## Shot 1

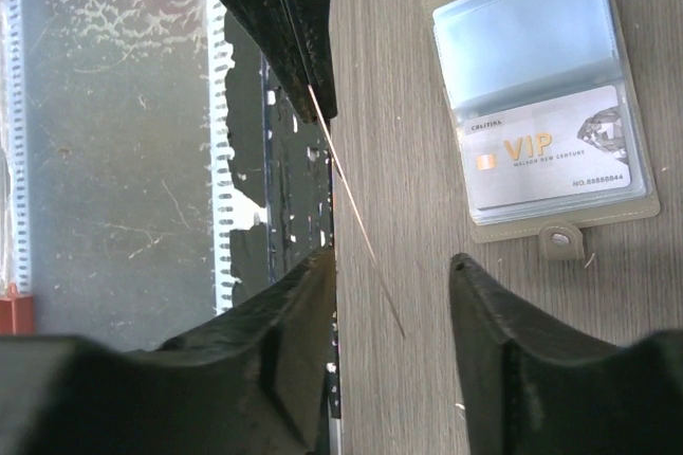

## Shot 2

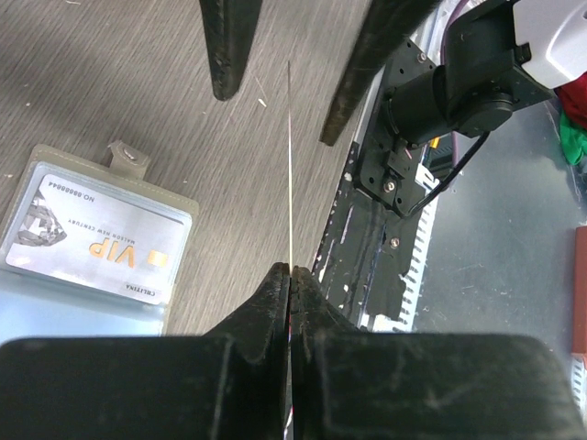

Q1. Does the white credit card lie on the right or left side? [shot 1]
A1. right

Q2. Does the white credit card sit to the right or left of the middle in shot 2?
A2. left

